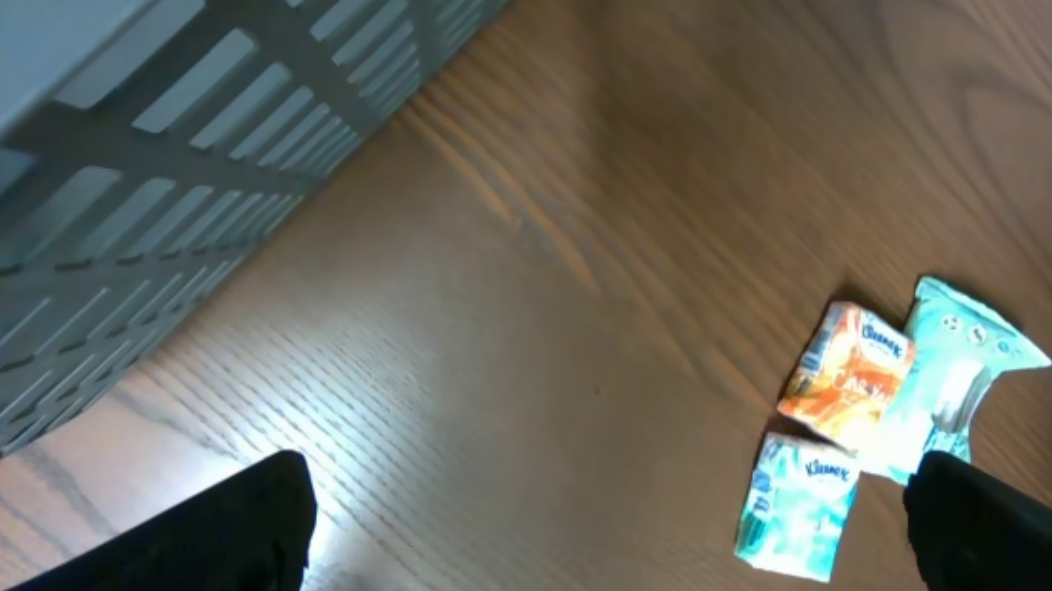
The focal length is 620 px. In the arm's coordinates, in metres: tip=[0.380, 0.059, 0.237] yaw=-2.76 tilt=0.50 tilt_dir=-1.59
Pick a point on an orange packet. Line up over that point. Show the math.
Orange packet: pixel (848, 377)
Where the gripper would land: (506, 334)
Offset right in the image ≈ 0.185 m
Offset up in the image ≈ -0.022 m
Image right, in the arm's axes = (cos(yaw), sin(yaw)) = (cos(-2.76), sin(-2.76)) = (-0.928, -0.372)
Image up, in the arm's axes = (-sin(yaw), cos(yaw)) = (0.372, -0.928)
Move = offset right × image right + offset up × image up = 0.185 × (-0.928, -0.372) + (-0.022) × (0.372, -0.928) = (-0.180, -0.048) m
Target = tip + move = (0.380, 0.059) + (-0.180, -0.048) = (0.200, 0.011) m
Length of the move = √((-0.180)² + (-0.048)²) = 0.186 m
Already lined up (within 0.02 m)? 0.186 ≥ 0.02, so no
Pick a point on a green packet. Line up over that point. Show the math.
Green packet: pixel (804, 472)
Where the gripper would land: (506, 334)
Offset right in the image ≈ 0.161 m
Offset up in the image ≈ -0.073 m
Image right, in the arm's axes = (cos(yaw), sin(yaw)) = (cos(-2.76), sin(-2.76)) = (-0.928, -0.372)
Image up, in the arm's axes = (-sin(yaw), cos(yaw)) = (0.372, -0.928)
Move = offset right × image right + offset up × image up = 0.161 × (-0.928, -0.372) + (-0.073) × (0.372, -0.928) = (-0.177, 0.008) m
Target = tip + move = (0.380, 0.059) + (-0.177, 0.008) = (0.203, 0.067) m
Length of the move = √((-0.177)² + 0.008²) = 0.177 m
Already lined up (within 0.02 m)? 0.177 ≥ 0.02, so no
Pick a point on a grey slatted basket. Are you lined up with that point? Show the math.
Grey slatted basket: pixel (207, 118)
Where the gripper would land: (506, 334)
Offset right in the image ≈ -0.081 m
Offset up in the image ≈ 0.069 m
Image right, in the arm's axes = (cos(yaw), sin(yaw)) = (cos(-2.76), sin(-2.76)) = (-0.928, -0.372)
Image up, in the arm's axes = (-sin(yaw), cos(yaw)) = (0.372, -0.928)
Move = offset right × image right + offset up × image up = -0.081 × (-0.928, -0.372) + 0.069 × (0.372, -0.928) = (0.101, -0.034) m
Target = tip + move = (0.380, 0.059) + (0.101, -0.034) = (0.481, 0.025) m
Length of the move = √(0.101² + (-0.034)²) = 0.107 m
Lined up (within 0.02 m)? 0.107 ≥ 0.02, so no
